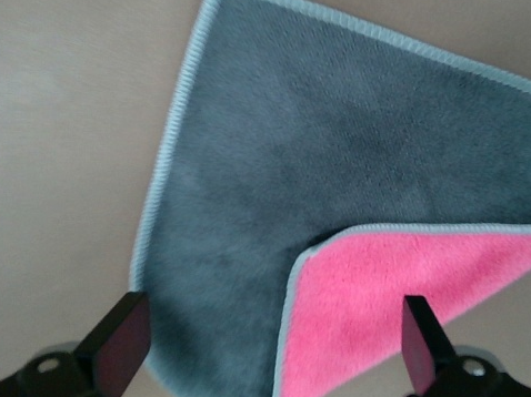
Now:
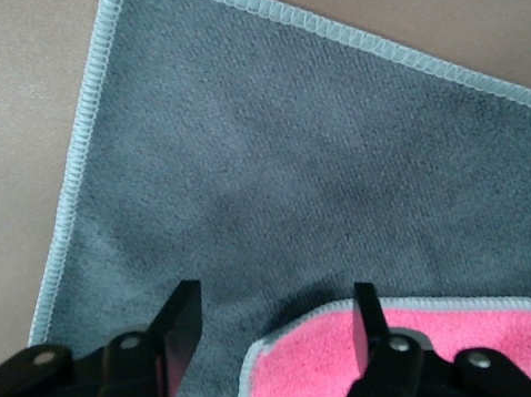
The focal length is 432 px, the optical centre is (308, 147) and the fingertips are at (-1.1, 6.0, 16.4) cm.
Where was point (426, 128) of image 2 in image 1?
[424, 96]
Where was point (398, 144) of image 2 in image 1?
[404, 108]
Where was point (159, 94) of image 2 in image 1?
[236, 71]
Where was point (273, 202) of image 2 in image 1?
[314, 151]
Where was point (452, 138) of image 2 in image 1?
[443, 104]
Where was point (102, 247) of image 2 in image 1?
[189, 185]
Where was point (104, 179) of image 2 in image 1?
[193, 133]
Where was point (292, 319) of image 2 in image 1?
[325, 241]
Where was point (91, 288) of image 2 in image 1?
[178, 217]
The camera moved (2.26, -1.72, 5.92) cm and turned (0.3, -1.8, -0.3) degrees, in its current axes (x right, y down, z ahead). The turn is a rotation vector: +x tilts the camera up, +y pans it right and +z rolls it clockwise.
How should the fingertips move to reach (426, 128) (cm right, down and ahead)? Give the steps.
Same point in image 1: (424, 96)
Lens distortion: small
With the camera's turn undone = (424, 96) rotated by (-0.3, 1.8, 0.3) degrees = (439, 98)
Parallax in y = 98 - 128 = -30 px
Pixels from centre = 98 - 147 = -49 px
Depth = (focal length * move down - pixels from centre * move ahead) / parallax = (432 * (-1.72) - (-49) * 5.92) / (-30) = (-743.04 - (-290.08)) / (-30) = -452.96 / (-30) = 15.1 cm
Right of the camera = (x - centre x) * depth / focal length = (426 - 308) * 15.1 / 432 = 4.1 cm
Down from the camera = (y - centre y) * depth / focal length = (128 - 147) * 15.1 / 432 = -0.7 cm
From the fingertips = (right, down, depth) - fingertips = (4.1, -0.7, 15.1) - (-1.1, 6.0, 16.4) = (5.2, -6.7, -1.3) cm
If I closed now, would that point be between the fingertips? no
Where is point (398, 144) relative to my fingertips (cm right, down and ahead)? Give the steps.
Same point in image 1: (404, 108)
Lens distortion: small
With the camera's turn undone = (404, 108) rotated by (-0.3, 1.8, 0.3) degrees = (418, 111)
Parallax in y = 111 - 144 = -33 px
Pixels from centre = 111 - 147 = -36 px
Depth = (focal length * move down - pixels from centre * move ahead) / parallax = (432 * (-1.72) - (-36) * 5.92) / (-33) = (-743.04 - (-213.12)) / (-33) = -529.92 / (-33) = 16.1 cm
Right of the camera = (x - centre x) * depth / focal length = (398 - 308) * 16.1 / 432 = 3.4 cm
Down from the camera = (y - centre y) * depth / focal length = (144 - 147) * 16.1 / 432 = -0.1 cm
From the fingertips = (right, down, depth) - fingertips = (3.4, -0.1, 16.1) - (-1.1, 6.0, 16.4) = (4.5, -6.1, -0.3) cm
If I closed now, would that point be between the fingertips? no
